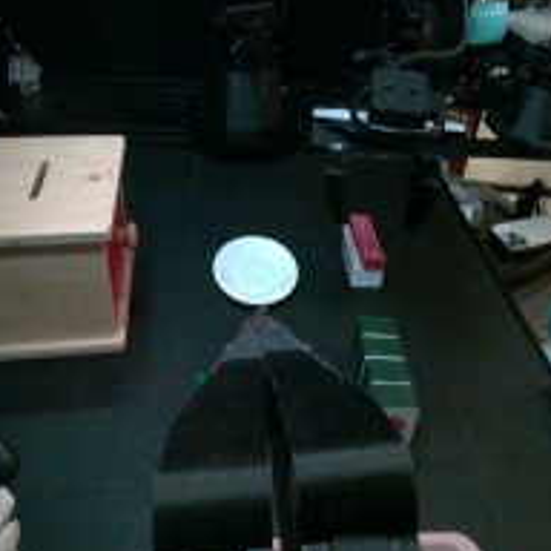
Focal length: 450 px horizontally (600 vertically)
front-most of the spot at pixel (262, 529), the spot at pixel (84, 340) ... the spot at pixel (262, 529)
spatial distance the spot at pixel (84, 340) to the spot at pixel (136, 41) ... 19.6 in
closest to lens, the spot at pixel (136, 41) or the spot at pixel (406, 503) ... the spot at pixel (406, 503)
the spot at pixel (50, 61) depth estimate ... 29.4 in
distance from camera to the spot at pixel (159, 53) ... 29.8 in
